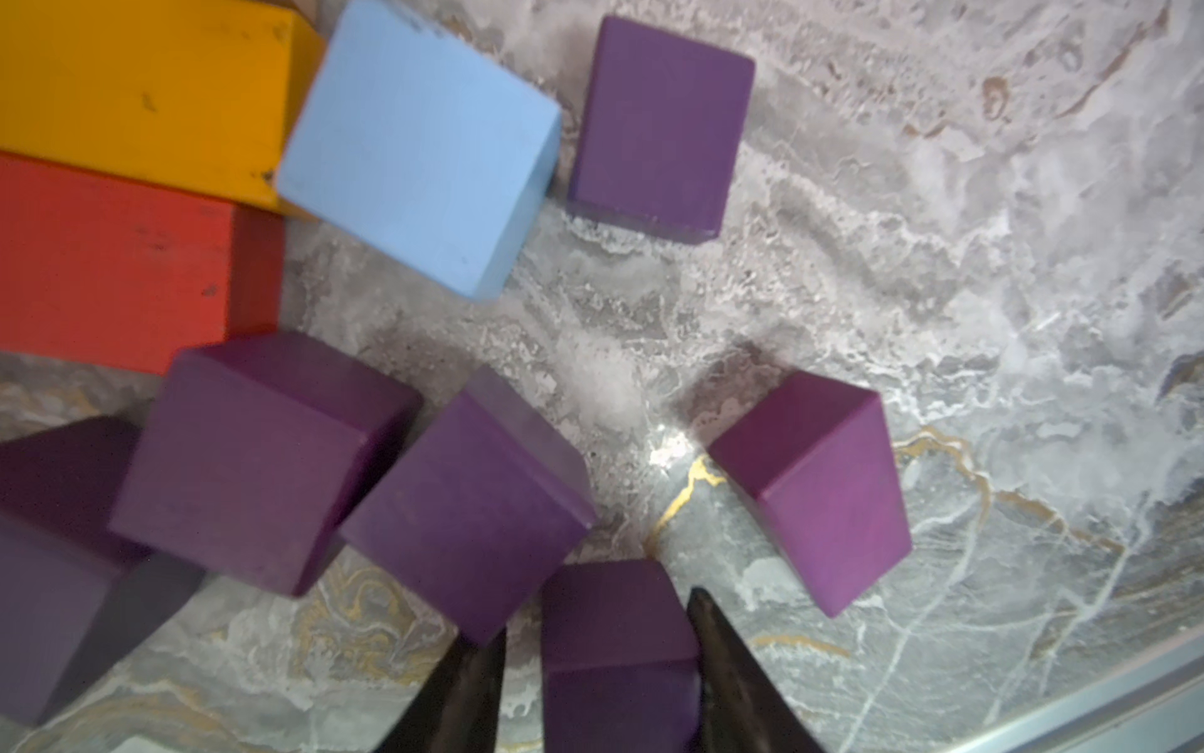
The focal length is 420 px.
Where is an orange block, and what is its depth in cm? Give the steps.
Location: (140, 270)
Opposite edges: (118, 367), (146, 184)
Apparent size = √((146 − 118)² + (367 − 184)²) = 185 px
True size ≈ 2.9 cm
Depth = focal length × true size / apparent size = 420 × 2.9 / 185 = 6.6 cm
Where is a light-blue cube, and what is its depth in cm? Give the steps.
Location: (424, 145)
Opposite edges: (371, 245), (476, 51)
Apparent size = √((476 − 371)² + (245 − 51)²) = 221 px
True size ≈ 2.9 cm
Depth = focal length × true size / apparent size = 420 × 2.9 / 221 = 5.5 cm
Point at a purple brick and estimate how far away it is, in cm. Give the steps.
Location: (804, 453)
Opposite edges: (765, 529), (890, 440)
Apparent size = √((890 − 765)² + (529 − 440)²) = 153 px
True size ≈ 3.0 cm
Depth = focal length × true size / apparent size = 420 × 3.0 / 153 = 8.2 cm
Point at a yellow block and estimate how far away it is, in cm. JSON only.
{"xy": [148, 90], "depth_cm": 6.6}
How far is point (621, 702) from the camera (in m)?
0.074
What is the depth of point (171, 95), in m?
0.067
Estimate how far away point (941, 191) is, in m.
0.100
